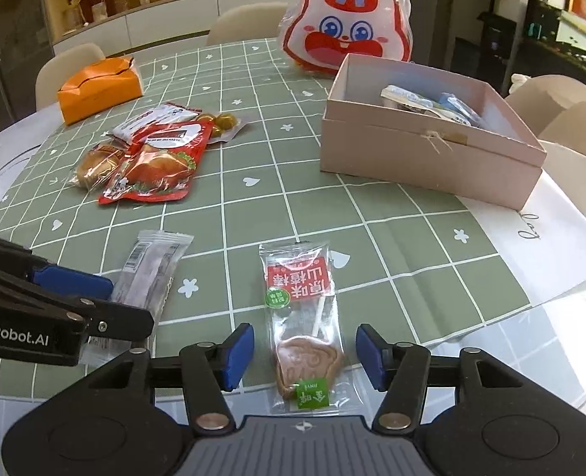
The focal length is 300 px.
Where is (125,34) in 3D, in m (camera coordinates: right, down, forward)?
(-0.759, -0.929, 1.012)

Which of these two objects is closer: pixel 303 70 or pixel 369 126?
pixel 369 126

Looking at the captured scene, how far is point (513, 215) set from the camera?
0.23m

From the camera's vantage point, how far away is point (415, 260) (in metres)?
0.19

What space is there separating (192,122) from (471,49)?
2.23 meters

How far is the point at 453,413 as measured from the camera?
0.169ft

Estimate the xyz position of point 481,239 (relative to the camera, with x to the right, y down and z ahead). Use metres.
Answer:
(0.146, -0.001, 0.207)

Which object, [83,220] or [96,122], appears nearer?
[83,220]

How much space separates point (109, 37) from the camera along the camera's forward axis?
0.99m

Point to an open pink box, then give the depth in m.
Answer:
[429, 140], 0.216 m

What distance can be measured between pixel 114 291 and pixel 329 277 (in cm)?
14.2

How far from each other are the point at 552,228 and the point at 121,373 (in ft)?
1.08

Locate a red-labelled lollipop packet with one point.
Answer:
(305,321)

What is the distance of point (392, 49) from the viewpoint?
0.41m

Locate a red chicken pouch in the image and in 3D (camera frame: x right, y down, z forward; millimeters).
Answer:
(155, 165), at (-129, -69, 263)

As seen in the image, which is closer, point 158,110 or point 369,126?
point 369,126

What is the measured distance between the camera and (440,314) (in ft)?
0.55

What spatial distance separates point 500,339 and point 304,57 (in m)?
0.47

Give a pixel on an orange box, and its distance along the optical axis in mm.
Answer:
(99,88), 402 mm

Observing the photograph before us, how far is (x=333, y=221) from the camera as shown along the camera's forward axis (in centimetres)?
22.2

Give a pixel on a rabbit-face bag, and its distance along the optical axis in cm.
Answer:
(348,28), 38.9 cm

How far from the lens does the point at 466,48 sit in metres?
1.64
